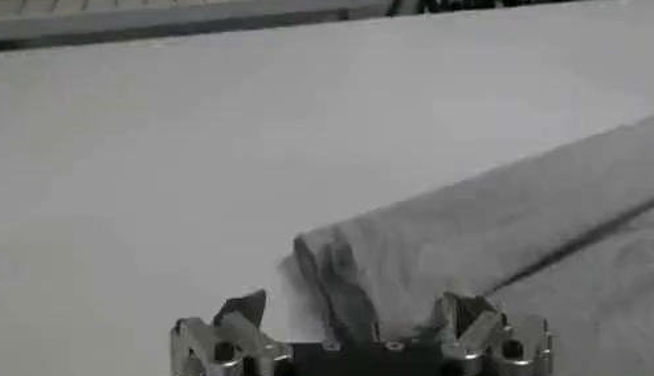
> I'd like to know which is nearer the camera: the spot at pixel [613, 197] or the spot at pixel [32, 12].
The spot at pixel [613, 197].
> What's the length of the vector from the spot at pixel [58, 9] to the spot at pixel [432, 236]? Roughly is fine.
925 millimeters.
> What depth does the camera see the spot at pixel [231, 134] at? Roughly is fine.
388 millimeters.
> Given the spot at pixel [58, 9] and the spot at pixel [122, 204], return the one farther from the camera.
The spot at pixel [58, 9].
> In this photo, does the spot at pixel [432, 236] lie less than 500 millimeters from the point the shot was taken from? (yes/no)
Yes.
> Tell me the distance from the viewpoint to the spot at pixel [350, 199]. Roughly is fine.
320 millimeters.
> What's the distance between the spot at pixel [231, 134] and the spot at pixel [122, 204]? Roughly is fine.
115 millimeters.
